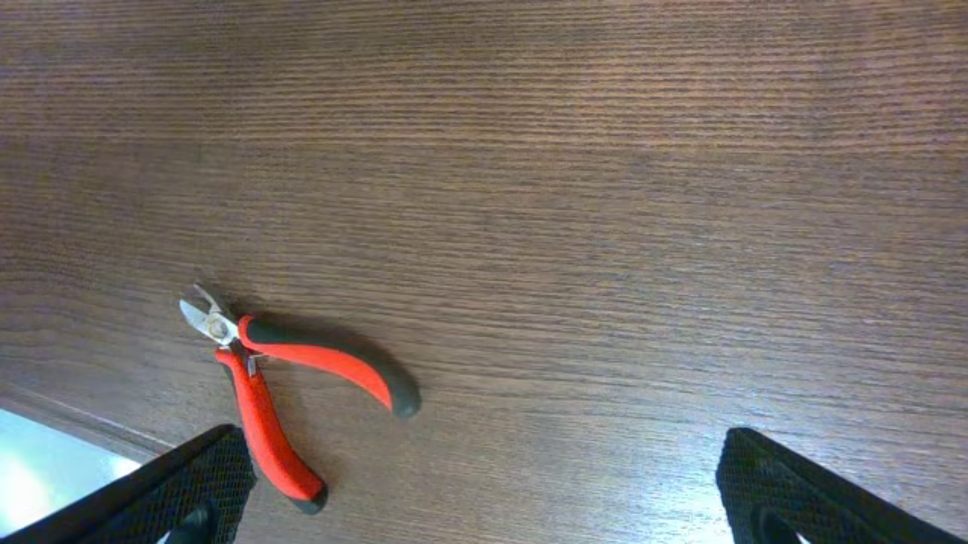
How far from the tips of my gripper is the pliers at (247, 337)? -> 145 mm.
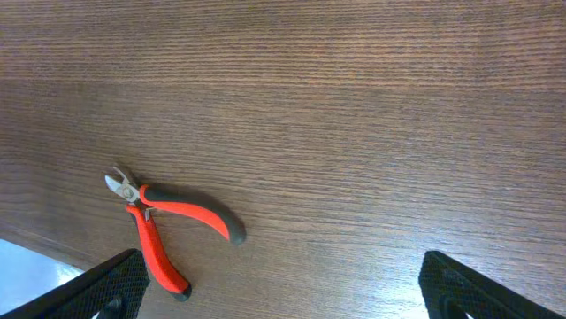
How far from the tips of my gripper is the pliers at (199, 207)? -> 117 mm.
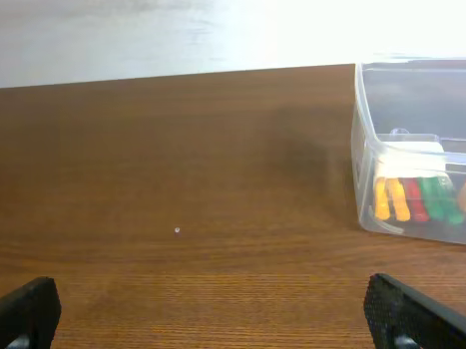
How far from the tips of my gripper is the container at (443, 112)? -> 388 mm.
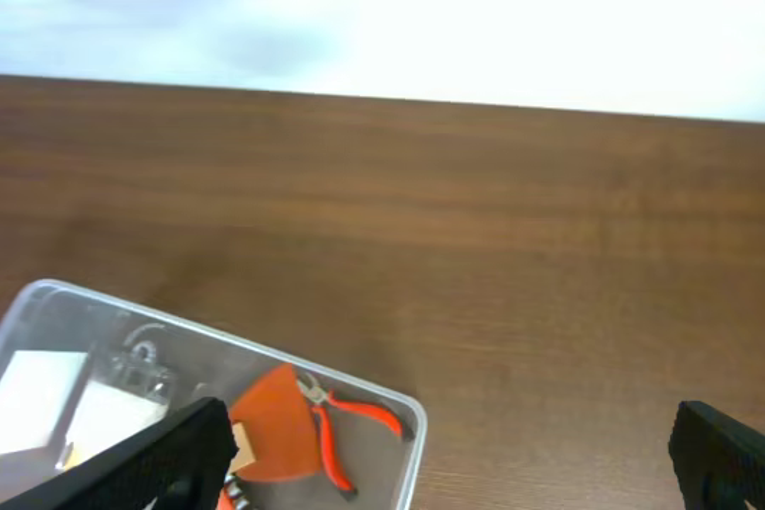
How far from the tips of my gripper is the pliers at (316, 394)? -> 348 mm.
